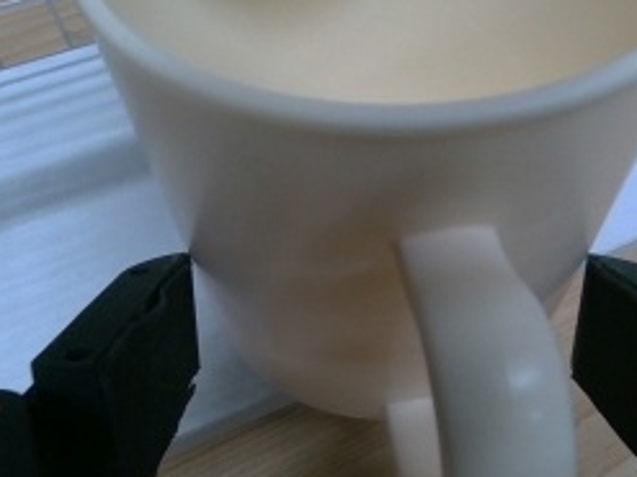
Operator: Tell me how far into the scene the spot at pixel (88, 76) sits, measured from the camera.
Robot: Roughly 19.7 centimeters.
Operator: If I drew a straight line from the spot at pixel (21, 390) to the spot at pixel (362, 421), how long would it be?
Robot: Roughly 8.3 centimeters.
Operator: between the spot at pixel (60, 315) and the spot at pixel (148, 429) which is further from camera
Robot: The spot at pixel (60, 315).
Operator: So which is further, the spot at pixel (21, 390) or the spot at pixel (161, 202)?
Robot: The spot at pixel (161, 202).
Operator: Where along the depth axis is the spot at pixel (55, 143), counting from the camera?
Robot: Roughly 18.0 centimeters.
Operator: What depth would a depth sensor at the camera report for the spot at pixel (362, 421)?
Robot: Roughly 14.0 centimeters.
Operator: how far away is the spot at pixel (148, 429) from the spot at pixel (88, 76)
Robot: Roughly 15.6 centimeters.
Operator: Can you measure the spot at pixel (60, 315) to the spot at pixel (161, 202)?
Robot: Roughly 4.1 centimeters.
